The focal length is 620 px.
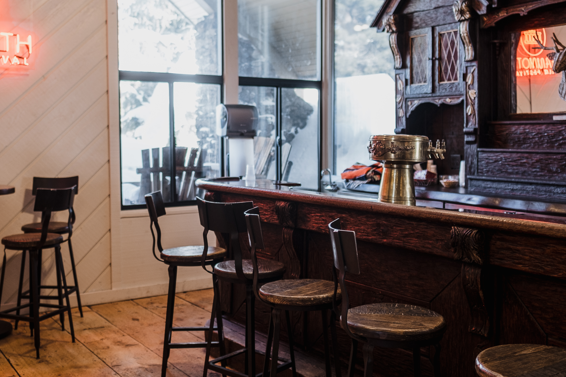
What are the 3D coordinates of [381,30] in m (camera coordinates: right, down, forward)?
(0.85, -1.37, 5.37)

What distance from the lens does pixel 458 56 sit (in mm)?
4794

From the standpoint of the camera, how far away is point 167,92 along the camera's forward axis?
5.66m

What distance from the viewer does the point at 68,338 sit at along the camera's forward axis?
439 cm

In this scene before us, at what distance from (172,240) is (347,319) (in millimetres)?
3772

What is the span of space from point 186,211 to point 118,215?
697 millimetres

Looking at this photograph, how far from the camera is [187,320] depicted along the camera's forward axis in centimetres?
469

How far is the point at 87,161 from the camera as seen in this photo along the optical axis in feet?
17.1

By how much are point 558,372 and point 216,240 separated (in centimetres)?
351

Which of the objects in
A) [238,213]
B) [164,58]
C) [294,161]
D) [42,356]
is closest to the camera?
[238,213]

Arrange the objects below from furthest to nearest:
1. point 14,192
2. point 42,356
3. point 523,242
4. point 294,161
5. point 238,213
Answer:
point 294,161 → point 14,192 → point 42,356 → point 238,213 → point 523,242

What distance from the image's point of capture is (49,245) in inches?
171

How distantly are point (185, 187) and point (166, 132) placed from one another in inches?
21.7

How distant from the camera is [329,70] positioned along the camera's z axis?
6.71 m

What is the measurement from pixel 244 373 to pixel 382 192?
1.20 meters

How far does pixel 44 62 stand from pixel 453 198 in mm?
3387

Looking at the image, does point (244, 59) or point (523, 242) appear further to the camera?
point (244, 59)

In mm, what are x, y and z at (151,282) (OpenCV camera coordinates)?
(-1178, 840, 5595)

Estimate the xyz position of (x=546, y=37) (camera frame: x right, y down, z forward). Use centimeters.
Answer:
(187, -108, 444)

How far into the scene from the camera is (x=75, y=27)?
16.8ft

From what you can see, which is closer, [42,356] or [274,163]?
[42,356]

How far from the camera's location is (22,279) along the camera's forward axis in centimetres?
463
